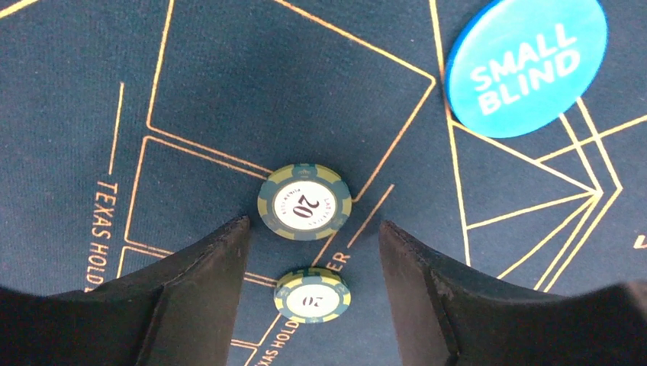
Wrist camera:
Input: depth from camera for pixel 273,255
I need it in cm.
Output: 16.2 centimeters
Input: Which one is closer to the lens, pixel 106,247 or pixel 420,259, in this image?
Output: pixel 420,259
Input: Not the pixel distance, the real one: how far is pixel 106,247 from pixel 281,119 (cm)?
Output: 10.8 centimeters
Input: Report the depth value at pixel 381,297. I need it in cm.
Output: 18.5 centimeters
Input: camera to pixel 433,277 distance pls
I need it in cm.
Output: 8.2 centimeters
